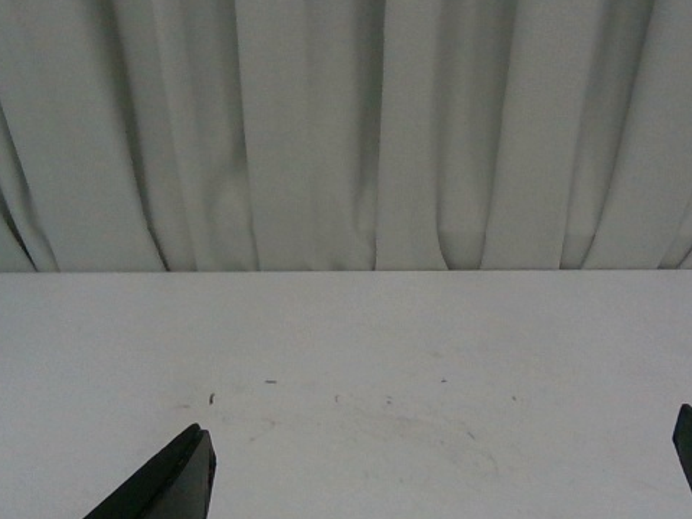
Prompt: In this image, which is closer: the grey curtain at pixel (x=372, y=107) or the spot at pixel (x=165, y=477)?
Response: The spot at pixel (x=165, y=477).

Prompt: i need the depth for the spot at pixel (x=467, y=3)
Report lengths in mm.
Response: 523 mm.

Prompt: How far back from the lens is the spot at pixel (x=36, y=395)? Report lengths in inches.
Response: 20.7 in.

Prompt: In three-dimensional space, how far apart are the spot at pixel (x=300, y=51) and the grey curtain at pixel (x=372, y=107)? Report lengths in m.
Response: 0.091 m.

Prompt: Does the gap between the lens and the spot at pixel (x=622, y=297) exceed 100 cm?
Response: No.

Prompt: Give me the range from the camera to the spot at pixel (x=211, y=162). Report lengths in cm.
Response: 58.6 cm.

